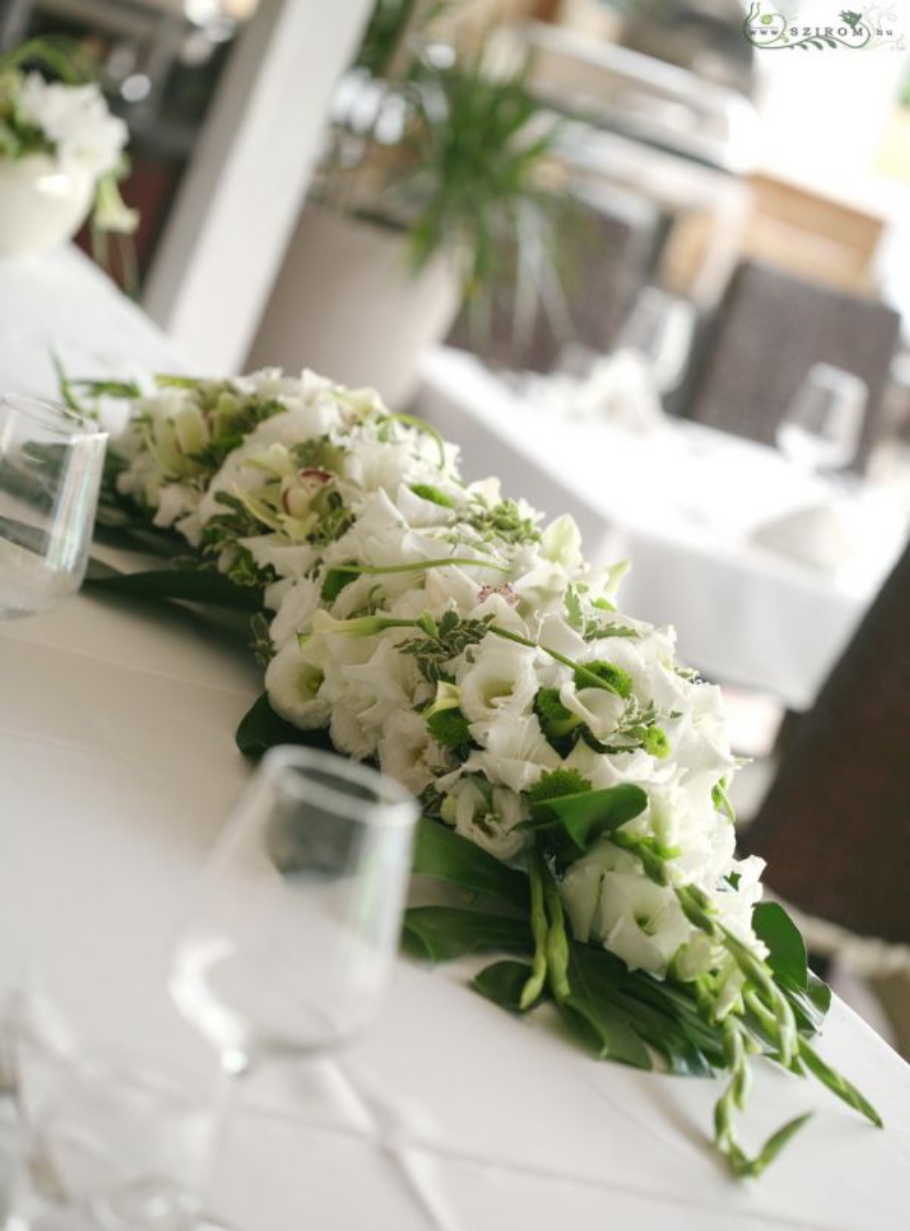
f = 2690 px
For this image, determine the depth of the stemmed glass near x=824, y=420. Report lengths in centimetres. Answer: 372cm
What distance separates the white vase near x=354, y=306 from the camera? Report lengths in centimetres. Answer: 453cm
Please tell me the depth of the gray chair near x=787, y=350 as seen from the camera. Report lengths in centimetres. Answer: 467cm
